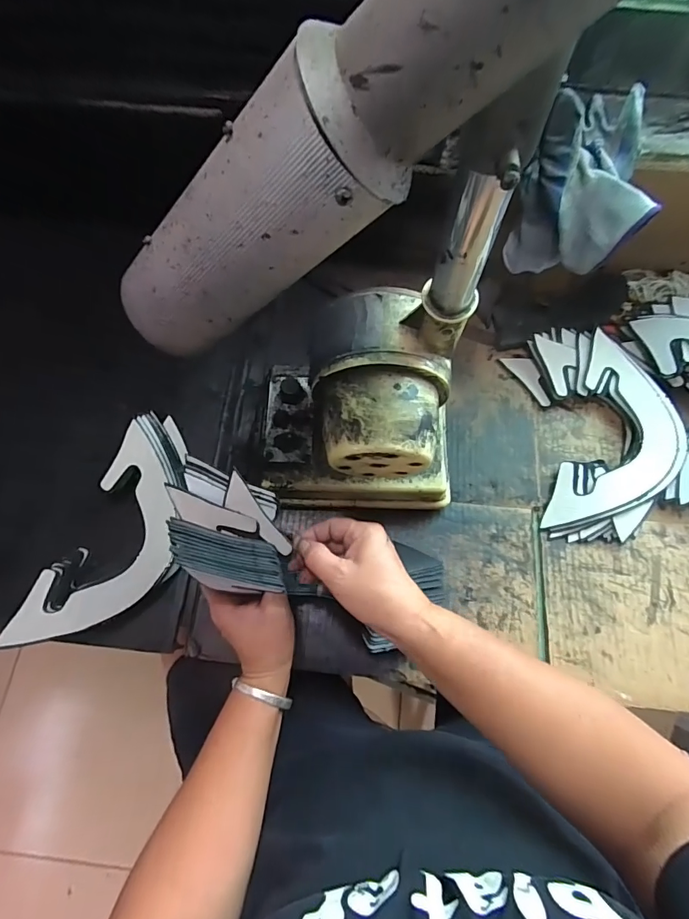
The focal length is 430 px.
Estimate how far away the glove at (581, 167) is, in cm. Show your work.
Edges: (574, 90), (574, 274)
Actual size ~ 19.5 cm
Size in the image = 274 - 90 = 184 px
Distance from the camera = focal length * actual size / size in the image = 430 * 19.5 / 184 = 45.6 cm
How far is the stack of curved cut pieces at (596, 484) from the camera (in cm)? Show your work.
Edges: (595, 329), (593, 539)
Actual size ~ 26.0 cm
Size in the image = sqrt((595 - 593)**2 + (539 - 329)**2) = 210 px
Distance from the camera = focal length * actual size / size in the image = 430 * 26.0 / 210 = 53.2 cm
